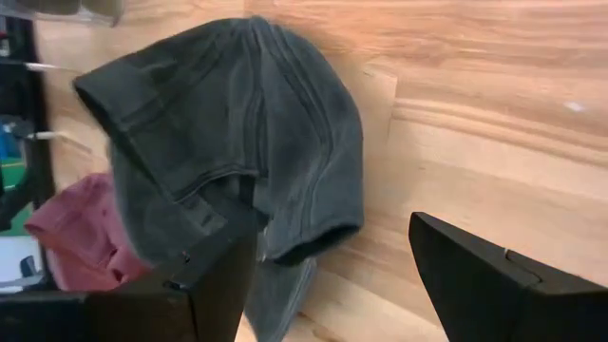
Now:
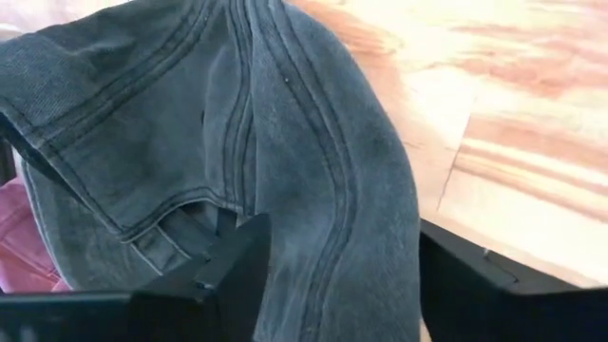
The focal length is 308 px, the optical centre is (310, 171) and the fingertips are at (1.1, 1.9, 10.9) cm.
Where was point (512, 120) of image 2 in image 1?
[420, 83]
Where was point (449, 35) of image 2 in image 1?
[379, 37]
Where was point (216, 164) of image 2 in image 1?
[238, 142]
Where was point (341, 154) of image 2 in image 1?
[322, 118]
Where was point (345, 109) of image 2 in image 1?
[322, 89]
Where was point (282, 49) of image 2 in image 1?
[280, 55]
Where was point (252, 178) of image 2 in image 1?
[263, 145]
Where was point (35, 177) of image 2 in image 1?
[116, 155]
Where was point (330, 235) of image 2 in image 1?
[317, 172]
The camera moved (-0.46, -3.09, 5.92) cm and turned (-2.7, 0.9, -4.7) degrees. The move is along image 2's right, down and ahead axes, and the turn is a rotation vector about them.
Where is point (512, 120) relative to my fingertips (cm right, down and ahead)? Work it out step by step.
In image 1: (420, 83)
Lens distortion: small
Without the rotation = (420, 83) rotated by (2.7, -0.9, 4.7) degrees = (424, 77)
Disparity in x = 424 - 512 = -88 px
Pixels from centre = 424 - 310 = 114 px
Depth = (focal length · move right - pixels from centre · move ahead) / disparity = (308 · (-0.46) - 114 · 5.92) / (-88) = (-141.68 - 674.88) / (-88) = -816.56 / (-88) = 9.3 cm
Right of the camera = (x - centre x) · depth / focal length = (512 - 310) · 9.3 / 308 = 6.1 cm
Down from the camera = (y - centre y) · depth / focal length = (120 - 171) · 9.3 / 308 = -1.5 cm
Offset = (right, down, depth) - fingertips = (6.1, -1.5, 9.3) - (1.1, 1.9, 10.9) = (5.0, -3.4, -1.6) cm
Is that point where the fingertips would close? no
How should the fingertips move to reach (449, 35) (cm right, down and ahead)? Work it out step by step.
In image 1: (379, 37)
Lens distortion: small
Without the rotation = (379, 37) rotated by (2.7, -0.9, 4.7) degrees = (387, 26)
Disparity in x = 387 - 449 = -62 px
Pixels from centre = 387 - 310 = 77 px
Depth = (focal length · move right - pixels from centre · move ahead) / disparity = (308 · (-0.46) - 77 · 5.92) / (-62) = (-141.68 - 455.84) / (-62) = -597.52 / (-62) = 9.6 cm
Right of the camera = (x - centre x) · depth / focal length = (449 - 310) · 9.6 / 308 = 4.3 cm
Down from the camera = (y - centre y) · depth / focal length = (35 - 171) · 9.6 / 308 = -4.2 cm
Offset = (right, down, depth) - fingertips = (4.3, -4.2, 9.6) - (1.1, 1.9, 10.9) = (3.2, -6.1, -1.3) cm
Is that point where the fingertips would close? no
